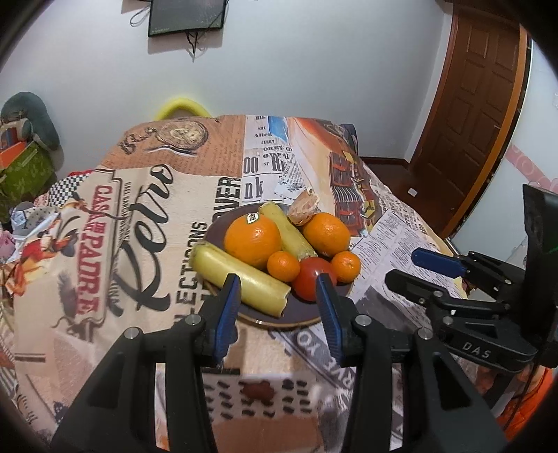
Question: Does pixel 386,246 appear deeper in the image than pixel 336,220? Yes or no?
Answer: yes

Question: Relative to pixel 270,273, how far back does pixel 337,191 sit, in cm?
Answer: 18.7 cm

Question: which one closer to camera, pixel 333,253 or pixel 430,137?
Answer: pixel 333,253

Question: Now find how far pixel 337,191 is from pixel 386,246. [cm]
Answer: 14.2 cm

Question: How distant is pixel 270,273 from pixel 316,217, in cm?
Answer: 9.5 cm

